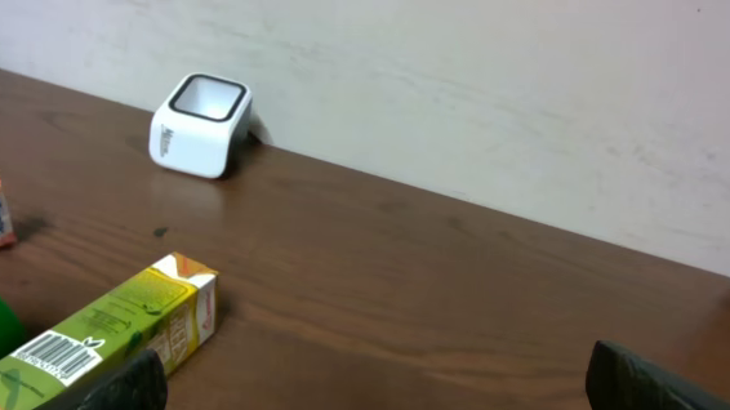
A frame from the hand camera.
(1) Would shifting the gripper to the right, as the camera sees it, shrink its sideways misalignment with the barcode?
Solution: no
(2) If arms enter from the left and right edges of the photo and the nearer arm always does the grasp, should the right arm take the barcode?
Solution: no
